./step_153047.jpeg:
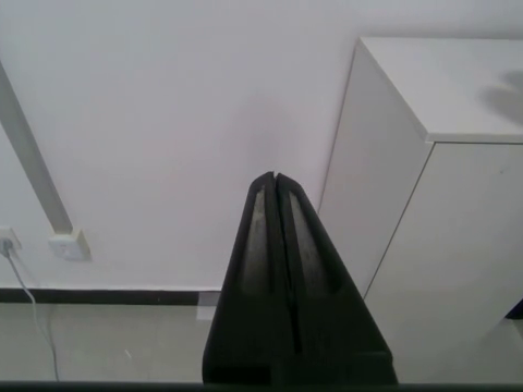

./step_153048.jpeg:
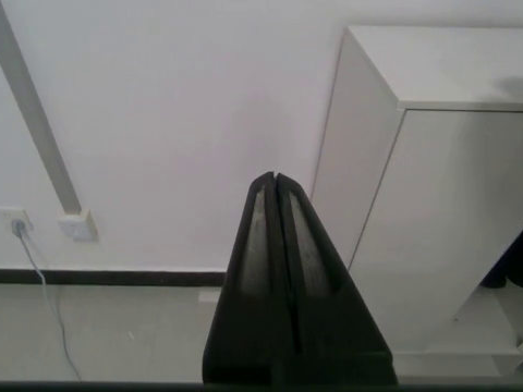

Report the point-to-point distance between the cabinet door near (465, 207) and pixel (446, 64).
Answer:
7.9 in.
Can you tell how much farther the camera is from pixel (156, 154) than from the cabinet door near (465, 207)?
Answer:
10.6 in.
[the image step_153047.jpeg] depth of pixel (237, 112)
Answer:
25.8 in.
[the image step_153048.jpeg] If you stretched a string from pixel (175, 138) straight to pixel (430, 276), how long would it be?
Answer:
22.6 in.
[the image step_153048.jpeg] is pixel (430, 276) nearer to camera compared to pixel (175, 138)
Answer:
Yep.
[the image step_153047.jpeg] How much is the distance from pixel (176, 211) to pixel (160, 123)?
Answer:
9.2 in.
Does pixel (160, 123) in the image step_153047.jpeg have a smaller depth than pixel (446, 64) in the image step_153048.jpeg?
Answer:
Nope.
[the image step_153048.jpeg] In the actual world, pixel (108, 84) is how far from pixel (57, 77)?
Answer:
3.8 in.
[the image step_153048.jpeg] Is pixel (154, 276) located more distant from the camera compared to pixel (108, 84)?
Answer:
Yep.
